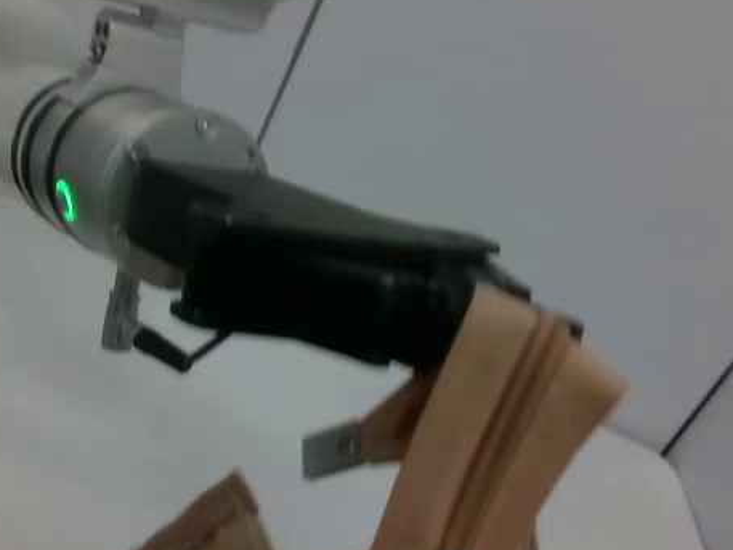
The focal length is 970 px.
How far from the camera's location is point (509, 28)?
2.104 ft

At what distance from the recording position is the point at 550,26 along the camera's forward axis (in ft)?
2.096

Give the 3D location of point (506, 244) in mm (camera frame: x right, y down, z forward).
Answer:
(102, -22, 714)

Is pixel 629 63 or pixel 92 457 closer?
pixel 92 457

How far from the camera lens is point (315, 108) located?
0.678 meters

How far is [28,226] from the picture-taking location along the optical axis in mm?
651

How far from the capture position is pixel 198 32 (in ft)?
2.169

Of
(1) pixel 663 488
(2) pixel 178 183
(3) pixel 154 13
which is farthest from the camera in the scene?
(1) pixel 663 488

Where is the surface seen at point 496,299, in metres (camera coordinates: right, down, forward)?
(0.024, 0.004, 0.180)

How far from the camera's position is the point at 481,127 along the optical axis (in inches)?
26.56

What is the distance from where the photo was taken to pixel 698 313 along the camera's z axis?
0.726 m

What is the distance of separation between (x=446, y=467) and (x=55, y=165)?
0.601 feet

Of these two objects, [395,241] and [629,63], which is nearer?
[395,241]

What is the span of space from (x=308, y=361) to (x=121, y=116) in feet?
1.300

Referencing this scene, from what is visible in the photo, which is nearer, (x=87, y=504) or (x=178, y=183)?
(x=178, y=183)

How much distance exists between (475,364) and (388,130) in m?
0.518

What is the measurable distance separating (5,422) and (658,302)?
1.519 ft

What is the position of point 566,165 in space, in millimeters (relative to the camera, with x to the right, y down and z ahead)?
(139, -76, 682)

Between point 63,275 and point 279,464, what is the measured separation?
0.192 m

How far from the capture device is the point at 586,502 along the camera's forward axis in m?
0.677

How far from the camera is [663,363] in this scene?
0.749m

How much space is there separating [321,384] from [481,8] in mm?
269

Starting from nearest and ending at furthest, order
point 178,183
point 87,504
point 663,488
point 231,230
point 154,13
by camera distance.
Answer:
point 231,230 < point 178,183 < point 154,13 < point 87,504 < point 663,488
